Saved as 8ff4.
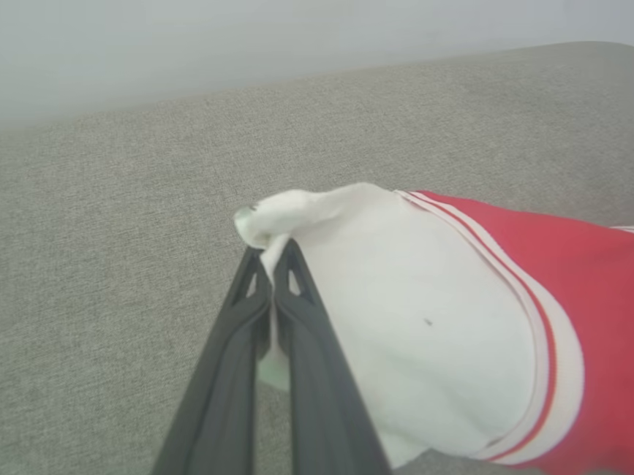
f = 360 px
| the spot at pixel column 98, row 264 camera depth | 19.5 cm |
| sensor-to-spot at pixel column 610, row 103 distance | 36.6 cm |
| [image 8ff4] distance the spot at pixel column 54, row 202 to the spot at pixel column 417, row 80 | 32.4 cm |
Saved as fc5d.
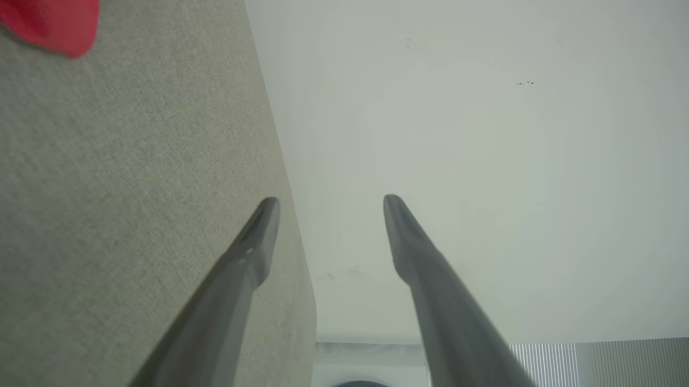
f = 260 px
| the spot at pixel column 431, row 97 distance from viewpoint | 58.6 cm |
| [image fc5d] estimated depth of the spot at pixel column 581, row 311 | 90.9 cm |
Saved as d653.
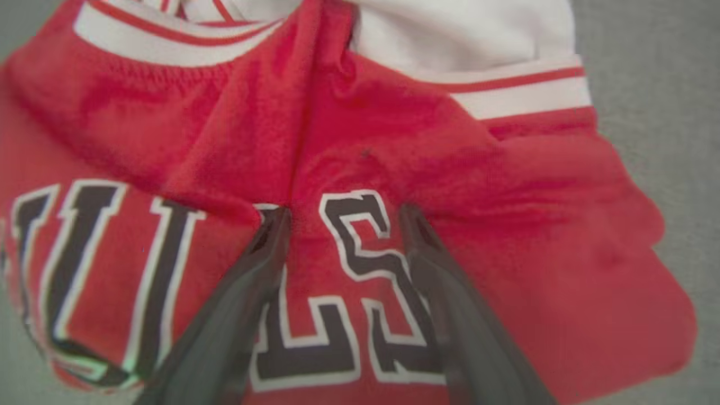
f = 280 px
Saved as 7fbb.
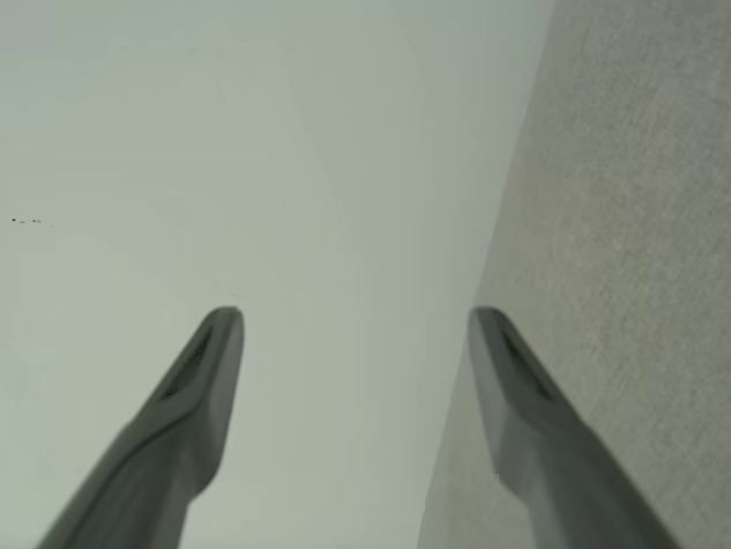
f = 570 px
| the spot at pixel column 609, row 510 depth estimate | 6.6 cm |
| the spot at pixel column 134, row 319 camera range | 75.8 cm |
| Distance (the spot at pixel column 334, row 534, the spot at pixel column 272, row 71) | 86.1 cm |
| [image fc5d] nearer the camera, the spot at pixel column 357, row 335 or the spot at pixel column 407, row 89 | the spot at pixel column 407, row 89 |
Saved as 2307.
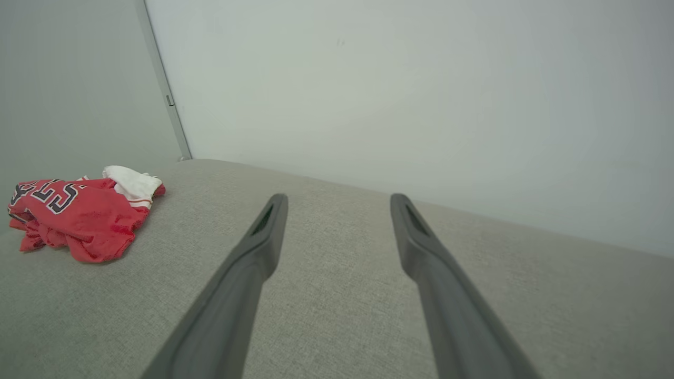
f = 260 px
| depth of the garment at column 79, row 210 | 32.5 cm |
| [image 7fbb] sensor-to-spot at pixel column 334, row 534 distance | 106.7 cm |
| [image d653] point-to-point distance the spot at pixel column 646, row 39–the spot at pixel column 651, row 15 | 1.6 cm |
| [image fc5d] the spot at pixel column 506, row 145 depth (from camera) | 64.7 cm |
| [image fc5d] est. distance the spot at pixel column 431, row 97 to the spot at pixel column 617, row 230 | 77.6 cm |
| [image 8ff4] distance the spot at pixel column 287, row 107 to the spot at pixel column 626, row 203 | 27.3 cm |
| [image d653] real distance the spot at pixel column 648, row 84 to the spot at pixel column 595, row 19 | 4.1 cm |
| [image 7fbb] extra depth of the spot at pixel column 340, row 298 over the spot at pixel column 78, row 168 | 10.6 cm |
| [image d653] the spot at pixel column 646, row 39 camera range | 12.8 cm |
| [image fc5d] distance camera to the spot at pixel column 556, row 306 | 91.3 cm |
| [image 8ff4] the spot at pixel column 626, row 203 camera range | 27.7 cm |
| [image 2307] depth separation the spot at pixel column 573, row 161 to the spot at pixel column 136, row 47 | 32.0 cm |
